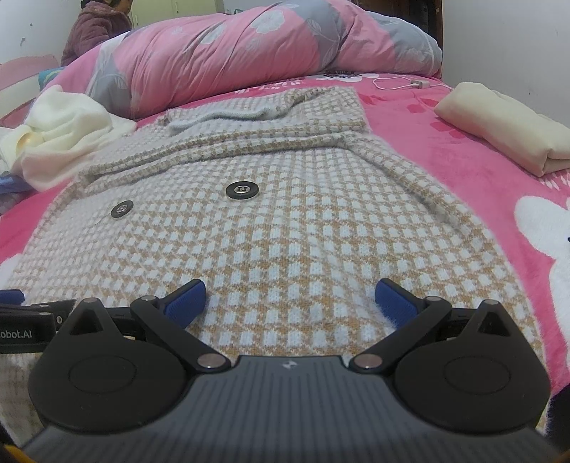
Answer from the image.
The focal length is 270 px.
farther from camera: point 153,27 than the folded cream garment at pixel 505,128? Reply YES or NO.
YES
Give me the depth of point 100,327. Tell me briefly.
The range from the camera to point 100,327 is 6.5 centimeters.
Length of the straight line joining point 100,327 and the folded cream garment at pixel 505,128? Tell me briefly.
Going straight from point 100,327 to the folded cream garment at pixel 505,128 covers 44.6 centimeters.
Point 362,221 and point 252,14: which one is nearer to the camera? Tell me briefly.
Comparing point 362,221 and point 252,14, the smaller distance from the camera belongs to point 362,221.
distance camera point 459,201
Tell me briefly.
Point 459,201 sits 18.4 centimeters from the camera.
Which would the camera see as farther away: point 72,155 or point 471,87? Tell me briefly.
In this photo, of point 72,155 and point 471,87, the more distant one is point 72,155.
What's the as-the-crow-flies distance from point 72,155 to point 153,27? Tell me briefly.
The direct distance between point 72,155 and point 153,27 works out to 44.3 centimeters.
